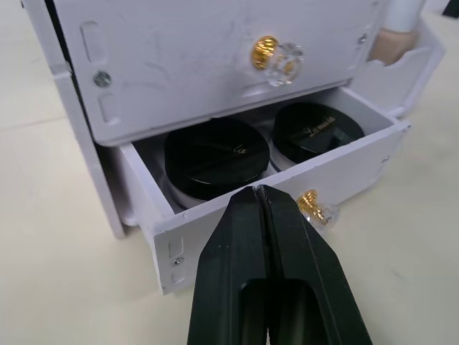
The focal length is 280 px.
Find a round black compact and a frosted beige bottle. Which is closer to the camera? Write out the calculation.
Round black compact: pixel (216, 156), depth ≈ 14.4 cm
Frosted beige bottle: pixel (397, 36), depth ≈ 22.4 cm
Depths: 14.4 < 22.4
Answer: round black compact
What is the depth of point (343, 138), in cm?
16.0
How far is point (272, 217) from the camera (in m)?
0.074
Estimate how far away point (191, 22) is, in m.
0.102
